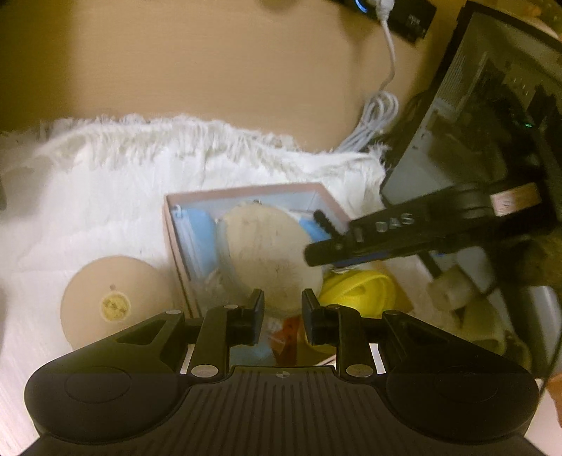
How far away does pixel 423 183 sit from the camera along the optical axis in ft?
1.17

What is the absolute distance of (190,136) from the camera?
10.62 inches

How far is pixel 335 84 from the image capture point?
1.089ft

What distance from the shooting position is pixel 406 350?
0.214 feet

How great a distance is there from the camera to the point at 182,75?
10.08 inches

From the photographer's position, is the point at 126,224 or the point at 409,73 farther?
the point at 409,73

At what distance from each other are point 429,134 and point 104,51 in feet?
1.49

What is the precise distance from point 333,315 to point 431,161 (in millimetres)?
344

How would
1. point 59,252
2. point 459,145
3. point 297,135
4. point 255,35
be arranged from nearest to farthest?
point 59,252
point 255,35
point 459,145
point 297,135

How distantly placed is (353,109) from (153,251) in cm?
35.3

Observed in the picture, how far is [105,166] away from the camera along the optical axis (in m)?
0.23

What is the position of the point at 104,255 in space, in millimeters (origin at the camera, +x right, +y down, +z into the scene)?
(-189, 22, 229)

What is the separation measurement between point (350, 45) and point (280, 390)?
39.2 cm

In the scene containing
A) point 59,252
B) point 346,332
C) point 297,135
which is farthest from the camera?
point 297,135

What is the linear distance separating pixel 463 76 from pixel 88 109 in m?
0.50

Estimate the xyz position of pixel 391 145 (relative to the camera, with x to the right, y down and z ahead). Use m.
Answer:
(0.185, -0.154, 0.405)

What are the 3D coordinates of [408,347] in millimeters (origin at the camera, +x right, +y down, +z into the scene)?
(37, 34, 66)

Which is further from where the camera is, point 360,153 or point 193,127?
point 360,153

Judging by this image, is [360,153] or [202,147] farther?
[360,153]

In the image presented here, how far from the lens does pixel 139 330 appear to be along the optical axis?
76 millimetres

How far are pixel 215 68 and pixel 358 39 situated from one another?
20.2 cm

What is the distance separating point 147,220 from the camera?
274 millimetres

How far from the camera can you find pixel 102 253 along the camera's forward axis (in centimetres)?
23.0
